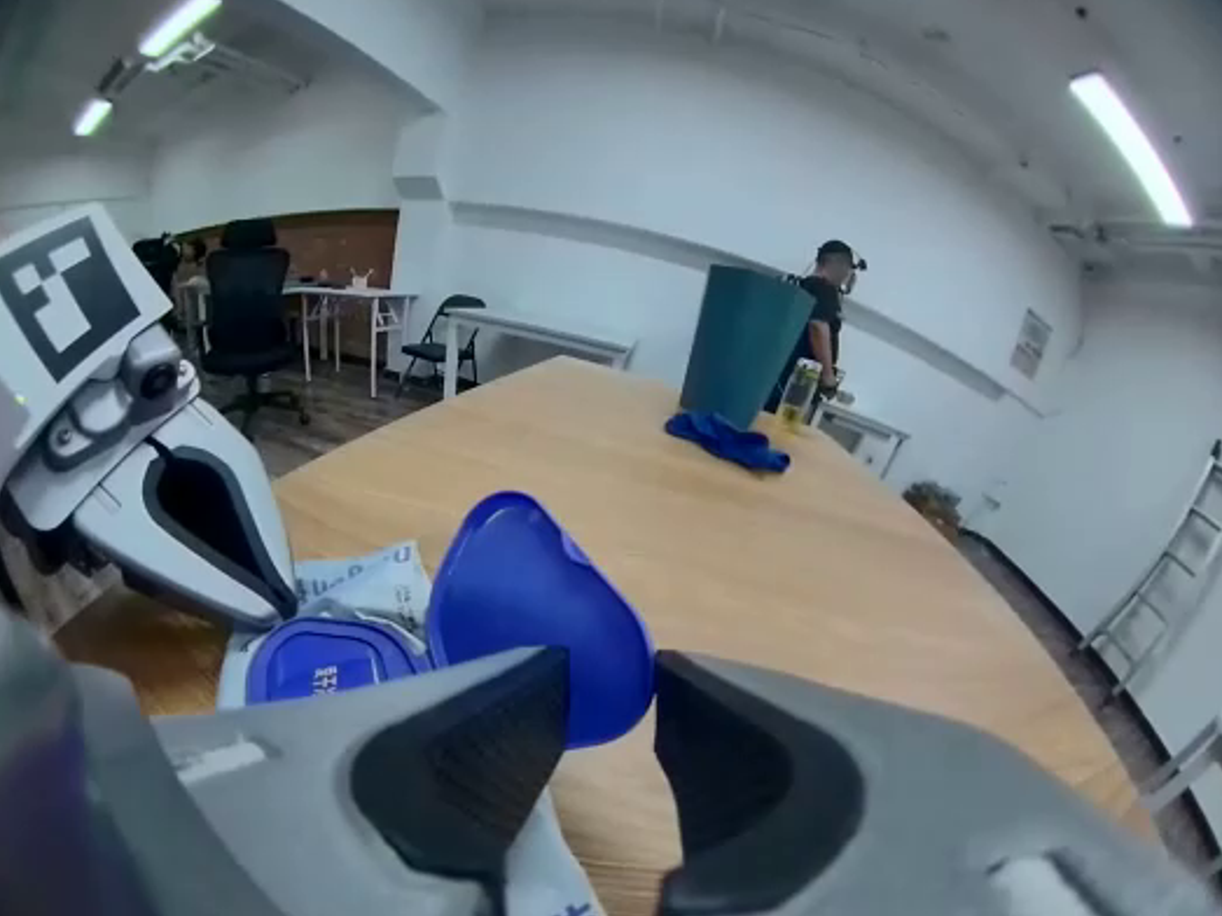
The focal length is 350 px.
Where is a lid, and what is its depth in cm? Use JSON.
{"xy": [510, 585], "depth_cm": 12.8}
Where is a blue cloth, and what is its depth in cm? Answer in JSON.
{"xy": [751, 449], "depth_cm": 47.7}
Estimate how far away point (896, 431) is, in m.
2.024
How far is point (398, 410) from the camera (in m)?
2.115
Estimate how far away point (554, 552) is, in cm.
13.0
